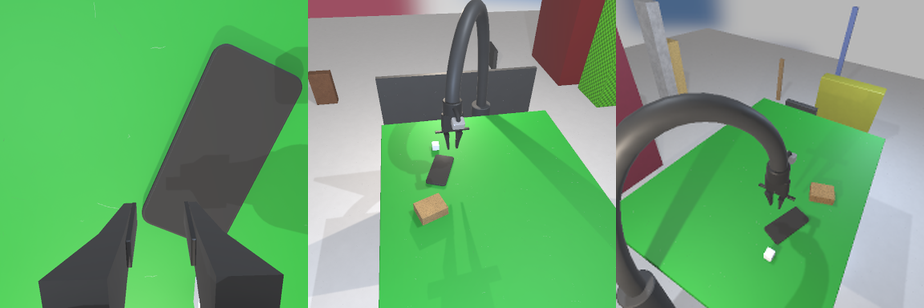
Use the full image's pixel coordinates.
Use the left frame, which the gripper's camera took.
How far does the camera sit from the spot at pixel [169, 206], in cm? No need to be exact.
24 cm

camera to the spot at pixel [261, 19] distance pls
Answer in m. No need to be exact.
0.21 m

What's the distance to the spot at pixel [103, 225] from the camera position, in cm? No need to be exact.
25 cm

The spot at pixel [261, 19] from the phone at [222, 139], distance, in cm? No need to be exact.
9 cm

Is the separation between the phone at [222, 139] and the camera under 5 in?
no

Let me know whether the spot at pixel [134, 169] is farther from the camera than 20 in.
no

